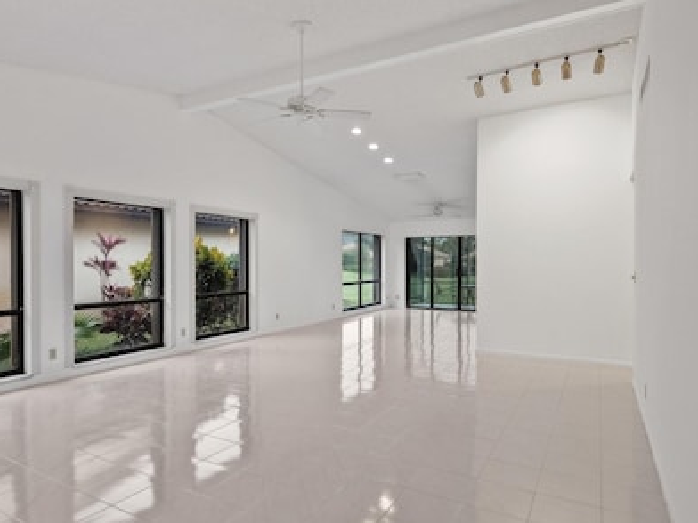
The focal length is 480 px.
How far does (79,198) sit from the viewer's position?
5616 millimetres

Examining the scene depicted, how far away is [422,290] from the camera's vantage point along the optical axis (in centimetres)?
1380

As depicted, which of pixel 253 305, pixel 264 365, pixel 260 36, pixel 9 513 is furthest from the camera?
pixel 253 305

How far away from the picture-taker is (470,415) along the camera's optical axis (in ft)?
13.8

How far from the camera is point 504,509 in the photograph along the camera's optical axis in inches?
104

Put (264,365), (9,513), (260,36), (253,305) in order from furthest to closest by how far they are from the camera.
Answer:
1. (253,305)
2. (264,365)
3. (260,36)
4. (9,513)

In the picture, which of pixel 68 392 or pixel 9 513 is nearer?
pixel 9 513

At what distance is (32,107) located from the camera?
5059mm

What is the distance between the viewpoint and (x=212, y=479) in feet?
9.59

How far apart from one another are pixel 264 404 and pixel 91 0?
12.4ft

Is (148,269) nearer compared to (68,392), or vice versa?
(68,392)

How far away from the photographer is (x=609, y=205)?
20.1 ft

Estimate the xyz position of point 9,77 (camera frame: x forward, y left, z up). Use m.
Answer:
(4.85, 3.54, 1.92)

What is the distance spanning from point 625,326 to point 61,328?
6833 mm

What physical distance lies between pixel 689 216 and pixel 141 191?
600cm

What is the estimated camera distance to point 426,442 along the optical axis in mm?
3567

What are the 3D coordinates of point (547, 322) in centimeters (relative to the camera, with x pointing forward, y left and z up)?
(657, -269, -84)

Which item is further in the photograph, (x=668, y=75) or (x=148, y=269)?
(x=148, y=269)

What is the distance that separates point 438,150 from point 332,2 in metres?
4.66

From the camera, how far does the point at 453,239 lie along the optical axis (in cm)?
1337

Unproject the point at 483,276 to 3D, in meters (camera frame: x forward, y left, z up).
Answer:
(7.06, -1.96, -0.23)

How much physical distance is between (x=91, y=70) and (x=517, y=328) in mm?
6298

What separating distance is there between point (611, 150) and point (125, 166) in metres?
6.19
